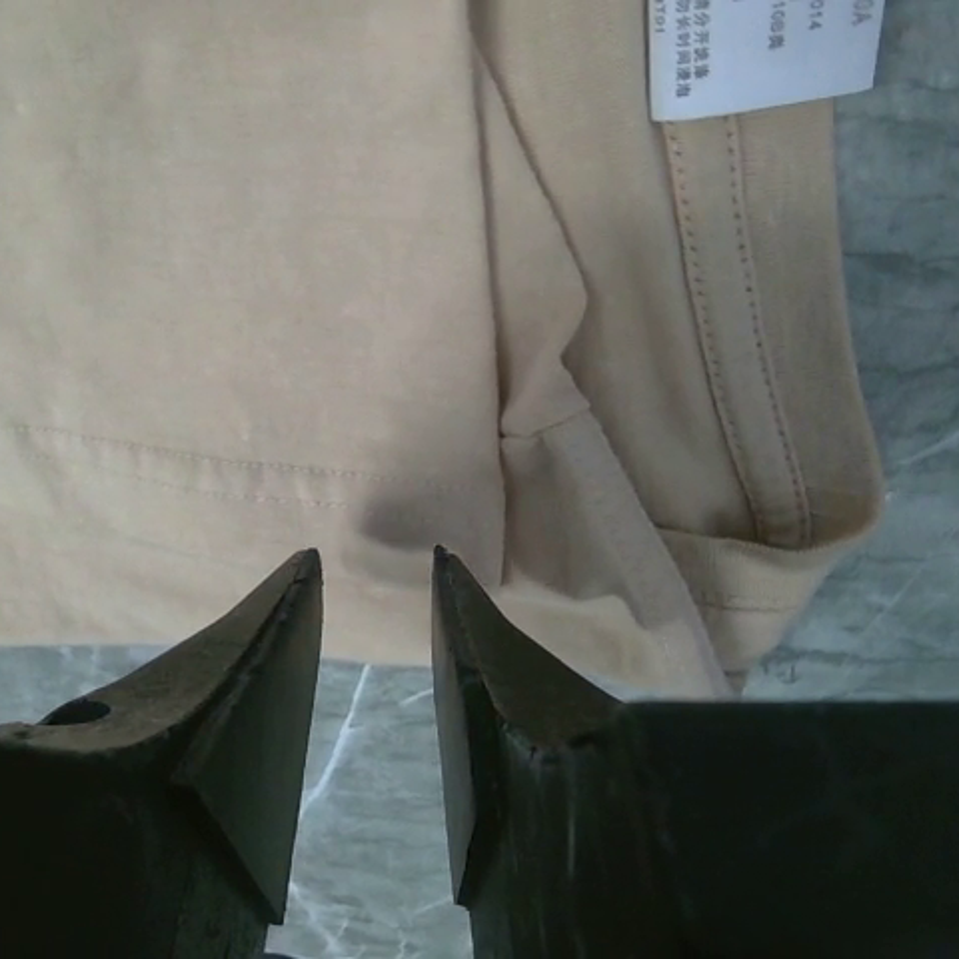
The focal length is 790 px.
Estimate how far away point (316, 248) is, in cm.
14.4
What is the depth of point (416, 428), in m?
0.16
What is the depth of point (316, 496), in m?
0.17
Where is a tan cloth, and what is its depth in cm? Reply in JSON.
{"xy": [148, 298], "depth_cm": 15.6}
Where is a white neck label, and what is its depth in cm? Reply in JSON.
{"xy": [720, 54], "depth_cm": 11.6}
